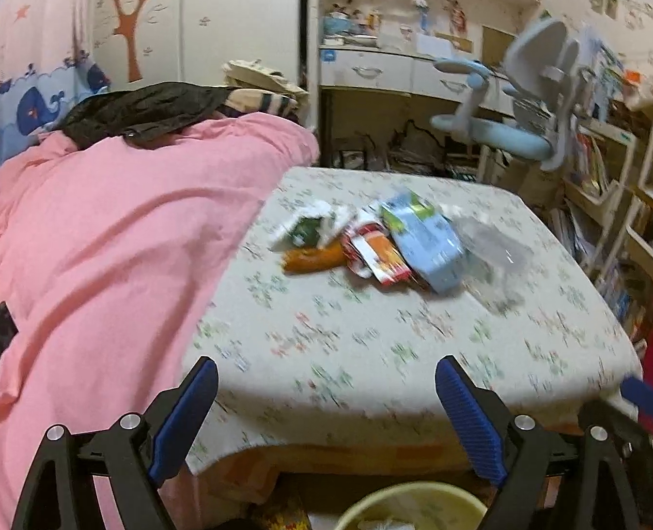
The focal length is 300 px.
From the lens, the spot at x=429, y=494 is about 27.3 centimeters away.
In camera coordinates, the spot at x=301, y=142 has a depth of 75.0 centimeters.
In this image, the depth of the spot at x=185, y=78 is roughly 111.9 centimeters.
